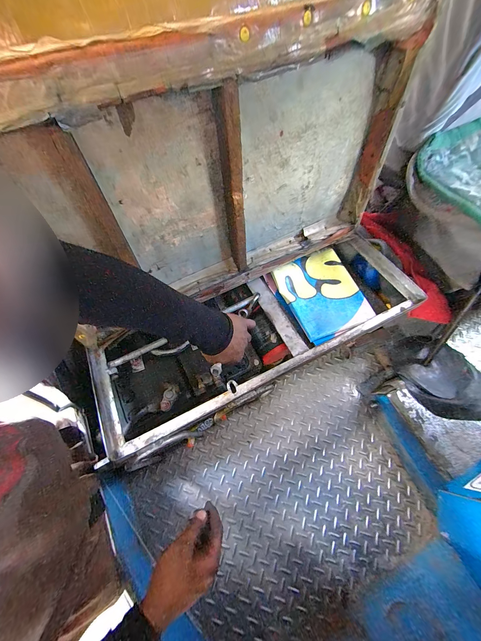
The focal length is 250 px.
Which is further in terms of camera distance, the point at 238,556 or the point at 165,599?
the point at 238,556

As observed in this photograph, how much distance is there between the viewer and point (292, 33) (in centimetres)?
28.1

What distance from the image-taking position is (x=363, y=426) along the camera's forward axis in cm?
68.4

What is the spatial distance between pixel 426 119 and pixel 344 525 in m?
0.95

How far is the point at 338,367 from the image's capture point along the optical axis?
0.75m

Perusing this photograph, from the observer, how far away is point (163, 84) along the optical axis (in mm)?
263

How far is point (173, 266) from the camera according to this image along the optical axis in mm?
501

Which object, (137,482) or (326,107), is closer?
(326,107)

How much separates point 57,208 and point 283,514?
30.29 inches

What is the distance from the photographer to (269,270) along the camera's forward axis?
0.59 meters

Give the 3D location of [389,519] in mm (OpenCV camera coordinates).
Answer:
(360, 483, 595)

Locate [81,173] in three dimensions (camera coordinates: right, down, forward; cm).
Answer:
(-19.9, -18.4, 30.7)

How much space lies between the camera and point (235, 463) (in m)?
0.65

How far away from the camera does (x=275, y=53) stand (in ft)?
0.94

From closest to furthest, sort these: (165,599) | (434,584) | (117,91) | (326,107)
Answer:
(117,91), (165,599), (326,107), (434,584)

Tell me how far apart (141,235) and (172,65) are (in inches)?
8.84

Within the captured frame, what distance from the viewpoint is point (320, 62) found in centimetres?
34.4

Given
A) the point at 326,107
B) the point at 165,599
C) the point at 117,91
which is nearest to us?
the point at 117,91

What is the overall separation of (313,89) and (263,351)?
1.548 ft

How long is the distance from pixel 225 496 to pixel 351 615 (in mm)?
342

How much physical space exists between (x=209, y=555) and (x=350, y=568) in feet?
1.39

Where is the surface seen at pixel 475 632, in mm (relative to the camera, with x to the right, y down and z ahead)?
(417, 553, 436)

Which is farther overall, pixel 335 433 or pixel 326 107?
pixel 335 433
